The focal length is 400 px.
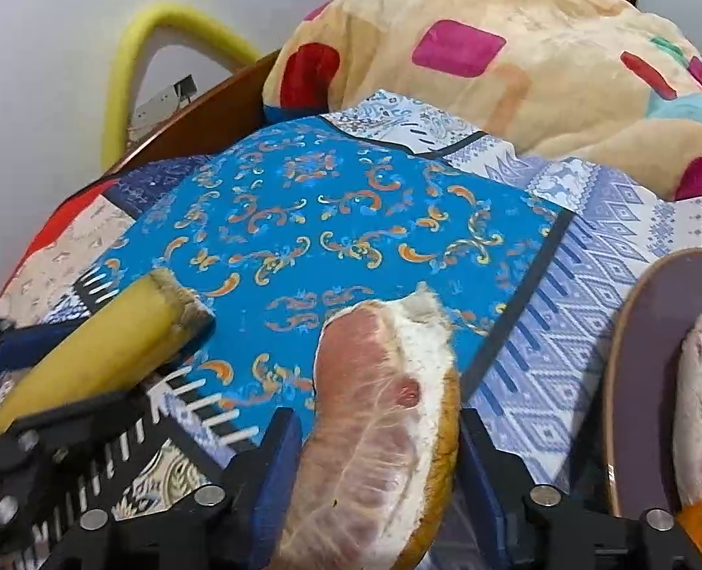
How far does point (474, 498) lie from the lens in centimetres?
8.1

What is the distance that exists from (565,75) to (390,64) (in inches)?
7.71

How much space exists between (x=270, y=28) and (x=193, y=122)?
929mm

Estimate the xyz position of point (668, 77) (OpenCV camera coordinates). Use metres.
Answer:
(0.415, -0.296, 0.355)

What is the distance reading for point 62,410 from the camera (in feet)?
0.352

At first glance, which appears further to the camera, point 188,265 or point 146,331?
point 188,265

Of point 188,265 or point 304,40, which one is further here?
point 304,40

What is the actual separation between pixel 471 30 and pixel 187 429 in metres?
0.459

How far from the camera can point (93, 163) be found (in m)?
0.894

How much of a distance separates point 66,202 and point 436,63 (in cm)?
45.5

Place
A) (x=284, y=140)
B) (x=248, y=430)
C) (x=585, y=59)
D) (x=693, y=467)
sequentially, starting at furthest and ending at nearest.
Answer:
(x=585, y=59)
(x=284, y=140)
(x=248, y=430)
(x=693, y=467)

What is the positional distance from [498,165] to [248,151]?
195 mm

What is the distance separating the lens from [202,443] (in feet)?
0.418

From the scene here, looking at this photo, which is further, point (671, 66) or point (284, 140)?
point (671, 66)

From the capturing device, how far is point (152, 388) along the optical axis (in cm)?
14.3

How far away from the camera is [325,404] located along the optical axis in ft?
0.366

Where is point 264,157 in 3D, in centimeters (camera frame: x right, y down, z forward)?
(-5.2, -7.7, 22.9)

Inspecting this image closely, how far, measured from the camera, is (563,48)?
0.332m

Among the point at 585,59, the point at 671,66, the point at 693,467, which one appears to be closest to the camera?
the point at 693,467

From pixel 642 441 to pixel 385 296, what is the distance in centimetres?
10.9

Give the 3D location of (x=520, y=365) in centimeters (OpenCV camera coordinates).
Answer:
(6.0, 2.8, 13.2)

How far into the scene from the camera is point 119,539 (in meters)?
0.059

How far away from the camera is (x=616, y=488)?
8.1 centimetres
